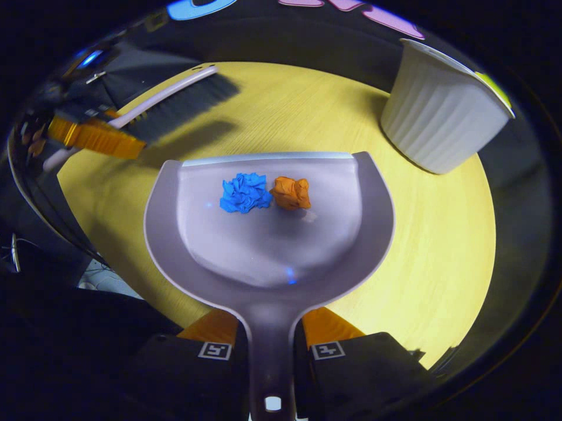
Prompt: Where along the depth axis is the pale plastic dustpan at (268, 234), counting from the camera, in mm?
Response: Approximately 169 millimetres.

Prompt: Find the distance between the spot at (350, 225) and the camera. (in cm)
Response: Approximately 16.9 centimetres.

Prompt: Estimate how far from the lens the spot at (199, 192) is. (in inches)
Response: Approximately 7.0 inches.

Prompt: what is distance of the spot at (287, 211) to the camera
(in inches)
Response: Approximately 6.9 inches.

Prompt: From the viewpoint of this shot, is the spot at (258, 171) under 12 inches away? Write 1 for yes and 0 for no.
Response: 1

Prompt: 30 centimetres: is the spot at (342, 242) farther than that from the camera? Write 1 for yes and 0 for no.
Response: 0

